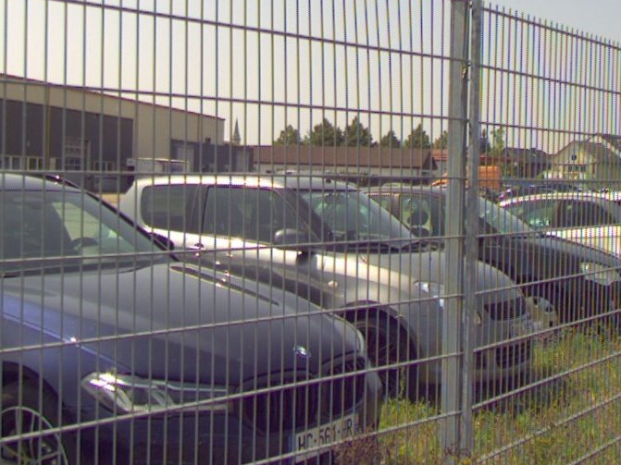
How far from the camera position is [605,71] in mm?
4122

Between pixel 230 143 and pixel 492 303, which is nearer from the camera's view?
pixel 230 143

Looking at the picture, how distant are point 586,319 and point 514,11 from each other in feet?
17.3

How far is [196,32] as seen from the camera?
240cm

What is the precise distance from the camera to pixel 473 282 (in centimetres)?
627

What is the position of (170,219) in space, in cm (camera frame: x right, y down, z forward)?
(-37, -4, 241)

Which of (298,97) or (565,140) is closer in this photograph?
(298,97)

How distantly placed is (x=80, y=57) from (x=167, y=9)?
29cm

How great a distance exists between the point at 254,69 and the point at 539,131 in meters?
1.48

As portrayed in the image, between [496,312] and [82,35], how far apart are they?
4.83 metres

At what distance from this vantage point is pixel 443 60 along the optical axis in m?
3.03

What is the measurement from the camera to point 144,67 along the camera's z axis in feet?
7.60

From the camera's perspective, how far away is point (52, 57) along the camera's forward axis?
215cm

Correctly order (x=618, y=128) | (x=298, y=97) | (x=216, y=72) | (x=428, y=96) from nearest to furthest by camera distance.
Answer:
1. (x=216, y=72)
2. (x=298, y=97)
3. (x=428, y=96)
4. (x=618, y=128)

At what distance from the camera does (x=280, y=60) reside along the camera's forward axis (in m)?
2.62

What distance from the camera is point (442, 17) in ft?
10.0

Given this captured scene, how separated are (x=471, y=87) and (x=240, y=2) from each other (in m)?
1.10

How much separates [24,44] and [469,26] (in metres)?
1.75

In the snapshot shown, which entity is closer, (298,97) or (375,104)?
(298,97)

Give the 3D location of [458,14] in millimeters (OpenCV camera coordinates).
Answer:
(521, -747, 3258)

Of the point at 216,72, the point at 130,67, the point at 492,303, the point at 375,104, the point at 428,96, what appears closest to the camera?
the point at 130,67

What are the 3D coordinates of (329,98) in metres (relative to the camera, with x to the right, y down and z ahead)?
(0.06, -0.39, 2.78)

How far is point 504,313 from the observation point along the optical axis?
20.8ft
